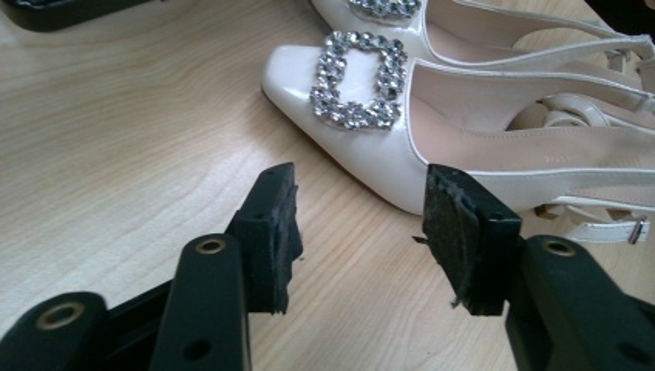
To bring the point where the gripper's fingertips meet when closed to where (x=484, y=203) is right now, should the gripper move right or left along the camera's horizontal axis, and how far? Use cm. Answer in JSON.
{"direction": "right", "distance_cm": 2.7}

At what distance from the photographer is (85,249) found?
128mm

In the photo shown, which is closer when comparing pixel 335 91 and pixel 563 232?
pixel 335 91

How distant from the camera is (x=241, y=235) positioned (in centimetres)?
7.4

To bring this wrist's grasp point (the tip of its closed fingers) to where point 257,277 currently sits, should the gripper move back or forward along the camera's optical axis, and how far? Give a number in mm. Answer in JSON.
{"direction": "back", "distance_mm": 36}

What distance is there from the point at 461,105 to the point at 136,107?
6.76 inches

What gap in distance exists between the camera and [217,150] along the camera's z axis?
0.162 meters

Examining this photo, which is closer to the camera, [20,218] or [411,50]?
[20,218]

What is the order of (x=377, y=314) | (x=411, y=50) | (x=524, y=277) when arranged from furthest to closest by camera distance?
1. (x=411, y=50)
2. (x=377, y=314)
3. (x=524, y=277)

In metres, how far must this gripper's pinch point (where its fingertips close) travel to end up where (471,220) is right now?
0.041

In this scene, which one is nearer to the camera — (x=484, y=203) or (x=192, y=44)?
(x=484, y=203)

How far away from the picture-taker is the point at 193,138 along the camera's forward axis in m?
0.160

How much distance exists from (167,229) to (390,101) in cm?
11.1

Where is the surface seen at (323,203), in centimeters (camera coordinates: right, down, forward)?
(-0.2, 0.9, 17.2)

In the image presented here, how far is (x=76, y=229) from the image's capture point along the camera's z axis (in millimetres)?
129

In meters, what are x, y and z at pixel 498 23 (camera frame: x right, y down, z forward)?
(0.119, -0.113, 0.232)

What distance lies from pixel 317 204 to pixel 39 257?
0.370ft

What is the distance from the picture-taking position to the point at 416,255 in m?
0.181

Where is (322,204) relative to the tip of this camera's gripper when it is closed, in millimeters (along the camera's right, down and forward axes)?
(-13, 8, 60)

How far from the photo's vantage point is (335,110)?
5.96 inches

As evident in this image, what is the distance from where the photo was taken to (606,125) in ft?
0.609

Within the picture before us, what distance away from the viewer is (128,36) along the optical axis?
0.168m

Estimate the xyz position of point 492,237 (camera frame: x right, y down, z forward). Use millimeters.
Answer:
(36, 11, 73)

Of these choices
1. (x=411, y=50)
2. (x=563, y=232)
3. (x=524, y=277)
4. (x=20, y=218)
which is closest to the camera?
(x=524, y=277)

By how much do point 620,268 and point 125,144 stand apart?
1.056ft

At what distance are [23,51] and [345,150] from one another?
14.9 centimetres

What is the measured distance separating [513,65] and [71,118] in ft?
0.707
